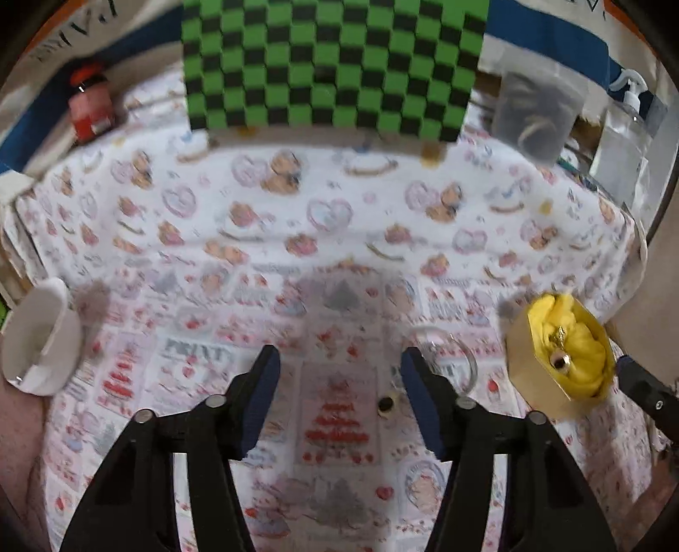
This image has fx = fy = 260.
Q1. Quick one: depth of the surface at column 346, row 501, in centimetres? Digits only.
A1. 11.5

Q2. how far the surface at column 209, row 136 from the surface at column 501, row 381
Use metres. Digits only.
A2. 0.299

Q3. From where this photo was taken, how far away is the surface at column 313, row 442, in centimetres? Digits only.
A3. 14.2

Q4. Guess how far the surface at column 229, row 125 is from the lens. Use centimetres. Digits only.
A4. 12.9

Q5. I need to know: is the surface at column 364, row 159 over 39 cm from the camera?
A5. No.

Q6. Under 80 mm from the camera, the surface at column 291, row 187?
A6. No.

